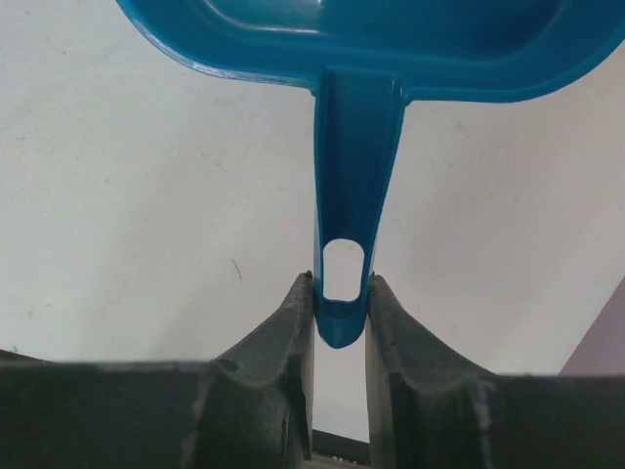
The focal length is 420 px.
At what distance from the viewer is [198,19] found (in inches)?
4.12

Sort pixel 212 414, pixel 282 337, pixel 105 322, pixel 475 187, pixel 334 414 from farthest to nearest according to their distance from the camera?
pixel 334 414 → pixel 475 187 → pixel 105 322 → pixel 282 337 → pixel 212 414

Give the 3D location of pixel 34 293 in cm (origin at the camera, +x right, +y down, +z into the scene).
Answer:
(-12.6, 2.7, 20.1)

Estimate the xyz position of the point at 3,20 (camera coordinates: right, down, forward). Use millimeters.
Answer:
(-116, -81, 167)

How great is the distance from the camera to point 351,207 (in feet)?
0.367

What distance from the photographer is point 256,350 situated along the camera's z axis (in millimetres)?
83

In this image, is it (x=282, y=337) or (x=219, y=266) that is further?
(x=219, y=266)

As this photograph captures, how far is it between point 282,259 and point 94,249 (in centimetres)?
8.9

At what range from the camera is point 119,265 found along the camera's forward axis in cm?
20.7

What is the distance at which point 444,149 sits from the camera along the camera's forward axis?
0.236 m

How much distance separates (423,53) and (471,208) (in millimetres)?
168

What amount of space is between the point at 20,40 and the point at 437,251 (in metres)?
0.225

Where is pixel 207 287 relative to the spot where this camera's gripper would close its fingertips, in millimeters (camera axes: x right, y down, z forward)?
(-65, 11, 74)

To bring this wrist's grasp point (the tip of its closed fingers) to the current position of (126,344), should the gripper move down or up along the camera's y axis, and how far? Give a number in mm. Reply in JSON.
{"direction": "down", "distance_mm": 39}

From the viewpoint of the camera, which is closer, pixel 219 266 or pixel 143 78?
pixel 143 78

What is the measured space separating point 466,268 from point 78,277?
0.717ft

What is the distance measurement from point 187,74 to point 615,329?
37.0cm

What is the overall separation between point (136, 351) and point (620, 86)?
333mm

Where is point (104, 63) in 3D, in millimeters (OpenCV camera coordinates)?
(-85, -71, 180)

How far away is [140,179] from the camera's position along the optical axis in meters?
0.198

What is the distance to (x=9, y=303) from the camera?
0.653 ft

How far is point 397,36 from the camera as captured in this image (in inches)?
4.11

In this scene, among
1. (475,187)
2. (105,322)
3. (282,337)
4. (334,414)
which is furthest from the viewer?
(334,414)

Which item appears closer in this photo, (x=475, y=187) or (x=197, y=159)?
(x=197, y=159)

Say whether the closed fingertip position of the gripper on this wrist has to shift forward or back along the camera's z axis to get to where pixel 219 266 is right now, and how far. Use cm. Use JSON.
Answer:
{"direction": "forward", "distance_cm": 7.2}

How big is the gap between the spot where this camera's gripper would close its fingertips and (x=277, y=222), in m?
0.082

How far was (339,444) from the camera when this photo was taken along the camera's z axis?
0.946 ft
